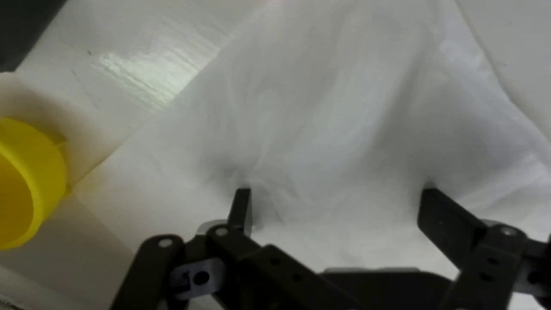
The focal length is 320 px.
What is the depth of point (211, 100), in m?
0.144
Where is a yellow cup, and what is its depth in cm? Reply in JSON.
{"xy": [32, 185], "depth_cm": 12.8}
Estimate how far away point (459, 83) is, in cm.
13.3
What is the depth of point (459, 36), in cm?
12.6
